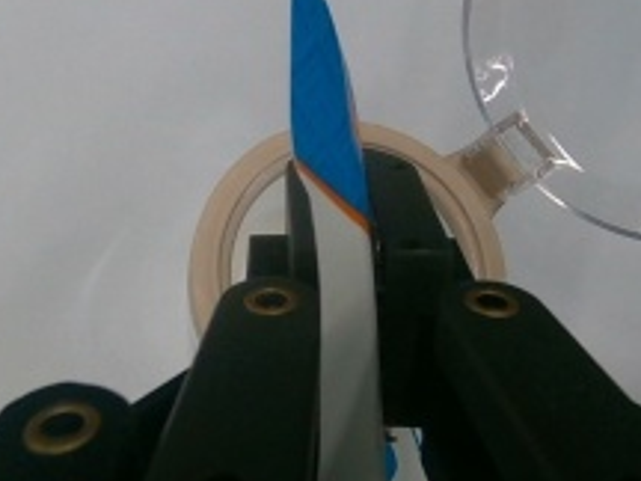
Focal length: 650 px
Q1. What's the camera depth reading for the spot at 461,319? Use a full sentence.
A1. The depth at the spot at 461,319 is 7.8 centimetres.

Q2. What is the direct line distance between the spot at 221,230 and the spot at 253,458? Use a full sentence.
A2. The actual distance between the spot at 221,230 and the spot at 253,458 is close to 10.2 centimetres.

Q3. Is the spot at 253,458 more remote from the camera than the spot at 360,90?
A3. no

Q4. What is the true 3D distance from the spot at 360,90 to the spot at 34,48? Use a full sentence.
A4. The straight-line distance between the spot at 360,90 and the spot at 34,48 is 13.4 centimetres.

